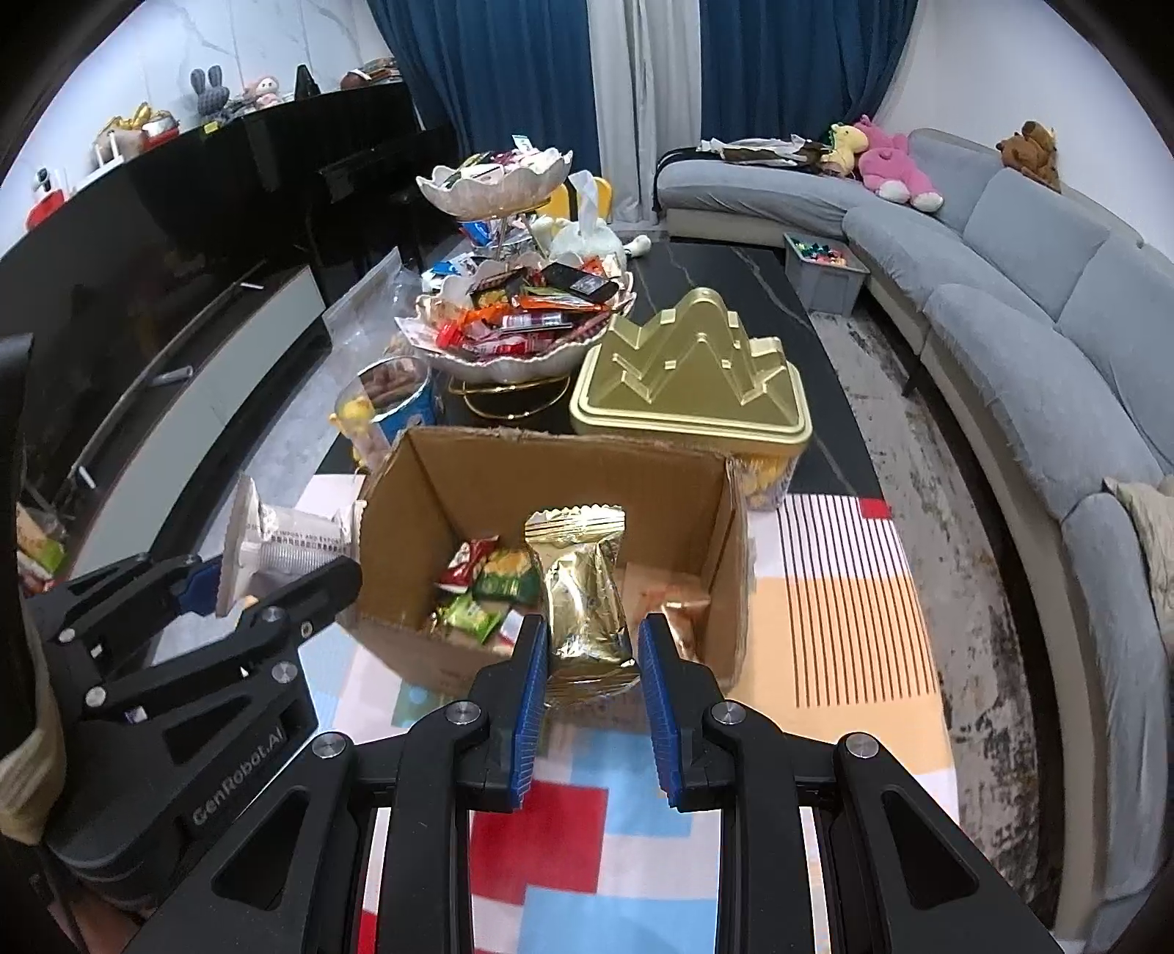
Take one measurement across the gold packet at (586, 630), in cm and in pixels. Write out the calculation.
Physical span ≈ 5.3 cm
Opposite edges: (572, 508), (595, 697)
Apparent span = sqrt((595 - 572)^2 + (697 - 508)^2) = 190 px
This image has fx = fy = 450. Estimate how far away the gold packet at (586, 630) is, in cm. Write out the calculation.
Distance = focal length * physical span / apparent span = 450 * 5.3 / 190 = 12.6 cm
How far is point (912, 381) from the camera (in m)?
1.078
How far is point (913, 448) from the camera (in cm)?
97.5
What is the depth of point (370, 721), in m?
0.315
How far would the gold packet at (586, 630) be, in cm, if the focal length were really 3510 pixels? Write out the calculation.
Distance = focal length * physical span / apparent span = 3510 * 5.3 / 190 = 97.9 cm
